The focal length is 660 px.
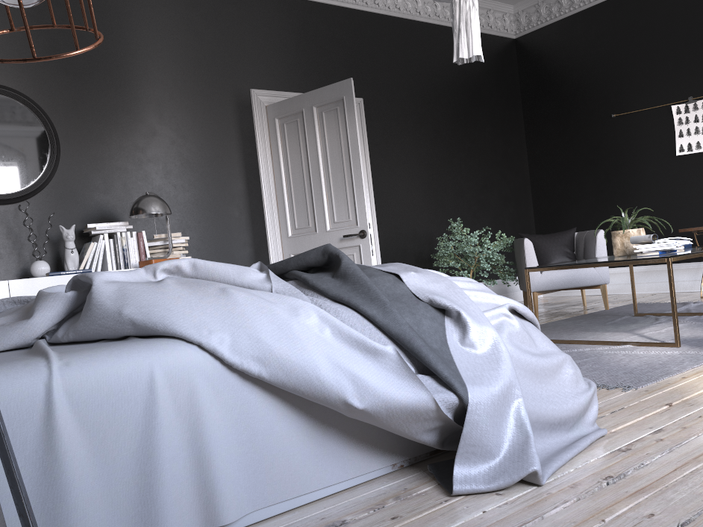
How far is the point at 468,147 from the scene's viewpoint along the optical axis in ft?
27.2

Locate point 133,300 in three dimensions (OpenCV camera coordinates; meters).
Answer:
(-0.64, 0.11, 1.95)

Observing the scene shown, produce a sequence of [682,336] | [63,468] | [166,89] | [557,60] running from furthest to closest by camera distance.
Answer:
[557,60]
[166,89]
[682,336]
[63,468]

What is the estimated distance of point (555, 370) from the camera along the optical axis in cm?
244

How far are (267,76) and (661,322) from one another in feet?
13.9

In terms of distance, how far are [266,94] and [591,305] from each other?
4.07 metres

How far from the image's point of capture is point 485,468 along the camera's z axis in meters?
2.03

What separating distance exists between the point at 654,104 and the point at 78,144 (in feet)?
20.1

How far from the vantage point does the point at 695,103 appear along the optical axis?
7.19m

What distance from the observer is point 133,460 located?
174 cm

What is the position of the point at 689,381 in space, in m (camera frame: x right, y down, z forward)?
(1.60, 0.56, 3.11)

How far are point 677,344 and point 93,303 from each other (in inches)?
135

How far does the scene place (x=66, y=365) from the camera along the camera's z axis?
1.69m

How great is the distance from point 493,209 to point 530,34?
242 centimetres

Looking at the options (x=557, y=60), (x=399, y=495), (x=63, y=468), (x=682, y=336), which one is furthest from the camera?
(x=557, y=60)

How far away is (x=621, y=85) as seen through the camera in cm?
786

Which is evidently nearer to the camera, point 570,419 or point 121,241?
point 570,419

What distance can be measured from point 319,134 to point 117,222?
2007mm

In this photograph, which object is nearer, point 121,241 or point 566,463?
point 566,463

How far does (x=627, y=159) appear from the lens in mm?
7876

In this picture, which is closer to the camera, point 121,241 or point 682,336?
point 682,336

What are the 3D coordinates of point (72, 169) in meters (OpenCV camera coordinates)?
(-2.27, -0.77, 5.42)

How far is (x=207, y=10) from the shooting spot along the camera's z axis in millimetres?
6251
